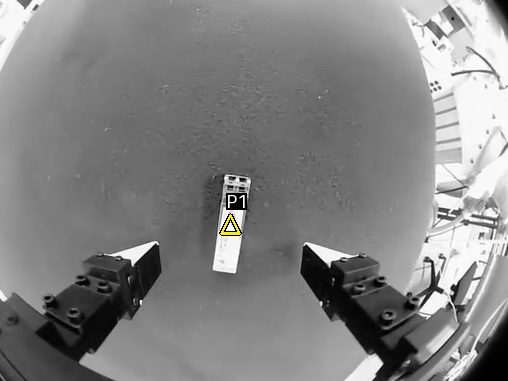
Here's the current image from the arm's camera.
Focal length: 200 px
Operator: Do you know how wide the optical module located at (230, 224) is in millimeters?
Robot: 14 mm.
